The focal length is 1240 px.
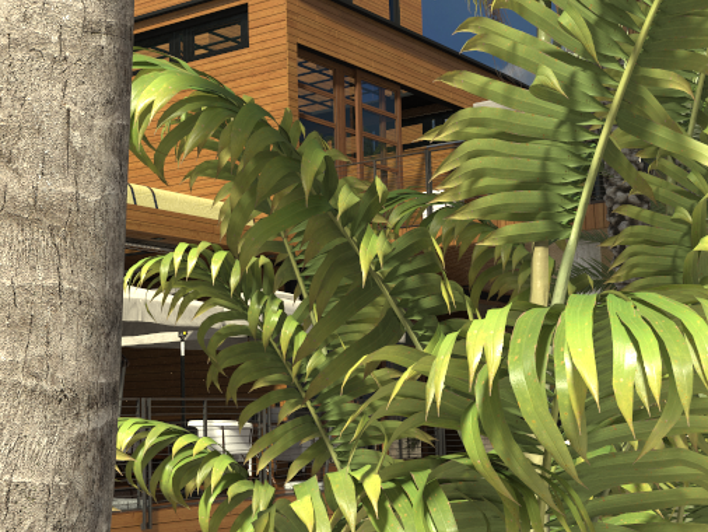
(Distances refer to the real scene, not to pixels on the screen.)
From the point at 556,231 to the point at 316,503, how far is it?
1.25 m

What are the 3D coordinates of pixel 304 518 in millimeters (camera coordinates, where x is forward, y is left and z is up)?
(2507, 101, -512)

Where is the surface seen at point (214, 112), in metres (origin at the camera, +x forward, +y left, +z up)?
(3.13, 0.35, 0.39)

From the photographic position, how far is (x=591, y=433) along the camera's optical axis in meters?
2.72

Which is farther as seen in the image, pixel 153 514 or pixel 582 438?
pixel 153 514

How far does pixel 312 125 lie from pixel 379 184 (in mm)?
15503

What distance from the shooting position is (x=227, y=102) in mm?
3216

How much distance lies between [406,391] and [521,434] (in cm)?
30

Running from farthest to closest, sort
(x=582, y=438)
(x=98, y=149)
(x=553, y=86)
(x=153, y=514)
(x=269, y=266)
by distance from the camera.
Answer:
(x=153, y=514) → (x=269, y=266) → (x=553, y=86) → (x=582, y=438) → (x=98, y=149)

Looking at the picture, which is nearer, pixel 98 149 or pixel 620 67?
pixel 98 149

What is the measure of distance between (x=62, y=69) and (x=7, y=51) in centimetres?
8

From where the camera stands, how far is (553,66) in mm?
3433

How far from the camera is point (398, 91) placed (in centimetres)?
2037

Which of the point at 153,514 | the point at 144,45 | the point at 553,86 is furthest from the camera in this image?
the point at 144,45

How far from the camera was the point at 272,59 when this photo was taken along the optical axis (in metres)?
17.8

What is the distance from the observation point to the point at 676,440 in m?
3.83

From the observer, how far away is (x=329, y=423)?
5455 mm

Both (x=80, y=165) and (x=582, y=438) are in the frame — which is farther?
(x=582, y=438)

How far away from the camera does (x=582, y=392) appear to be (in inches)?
77.2

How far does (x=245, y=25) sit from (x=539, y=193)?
1545cm

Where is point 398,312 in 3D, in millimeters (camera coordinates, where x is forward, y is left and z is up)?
(3427, -120, -129)

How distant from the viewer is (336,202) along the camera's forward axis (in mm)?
5469

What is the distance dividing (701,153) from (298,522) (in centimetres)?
164
